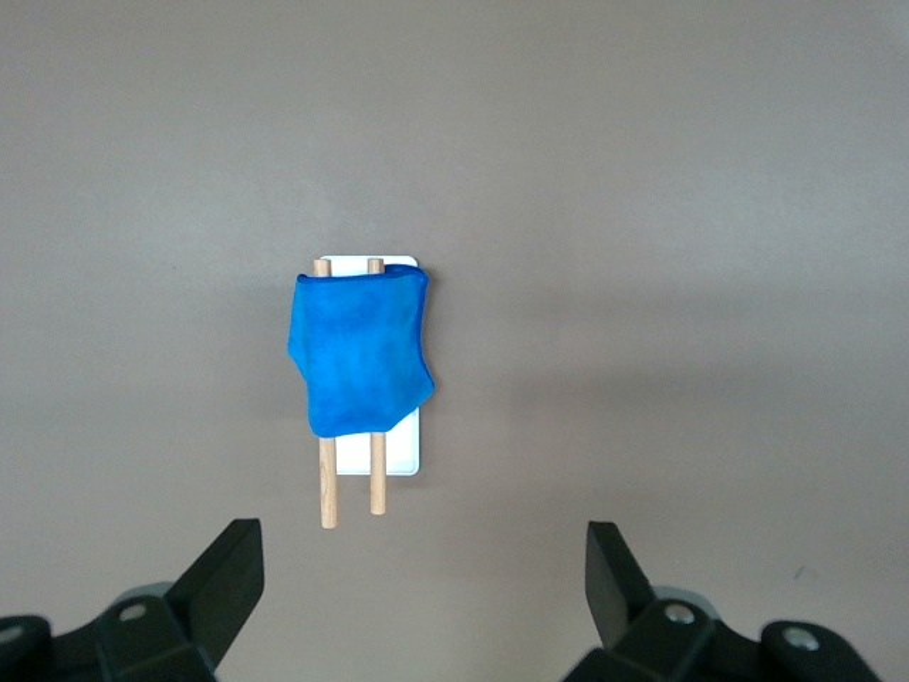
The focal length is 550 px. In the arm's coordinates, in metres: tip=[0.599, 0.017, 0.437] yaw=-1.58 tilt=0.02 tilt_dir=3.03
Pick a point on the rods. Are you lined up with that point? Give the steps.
Rods: at (328, 490)
Going straight down, the gripper lands at: (450, 360)
Error right in the picture: about -0.109 m
Error up in the picture: about -0.100 m
Picture right, in the arm's axes = (cos(yaw), sin(yaw)) = (cos(-1.58), sin(-1.58)) = (-0.009, -1.000)
Picture up, in the arm's axes = (-sin(yaw), cos(yaw)) = (1.000, -0.009)
Move = error right * picture right + error up * picture up = -0.109 * (-0.009, -1.000) + (-0.100) * (1.000, -0.009) = (-0.099, 0.110) m
New position = tip + move = (0.599, 0.017) + (-0.099, 0.110) = (0.500, 0.127) m
Length of the move = sqrt((-0.099)^2 + 0.110^2) = 0.148 m
Lined up (within 0.02 m)? 0.148 >= 0.02, so no
